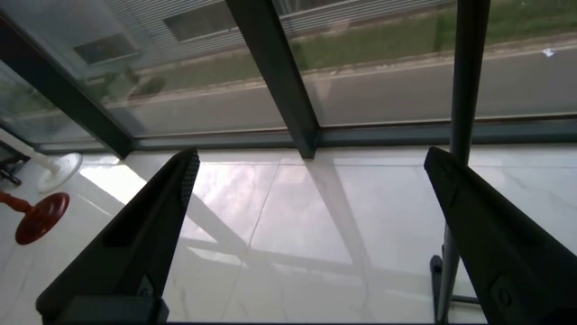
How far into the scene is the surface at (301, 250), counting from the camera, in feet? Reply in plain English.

The depth of the surface at (301, 250) is 4.3 feet.

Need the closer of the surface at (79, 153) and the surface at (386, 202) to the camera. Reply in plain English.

Looking at the surface at (79, 153) and the surface at (386, 202), the camera sits closer to the surface at (386, 202).

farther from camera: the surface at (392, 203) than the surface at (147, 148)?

No

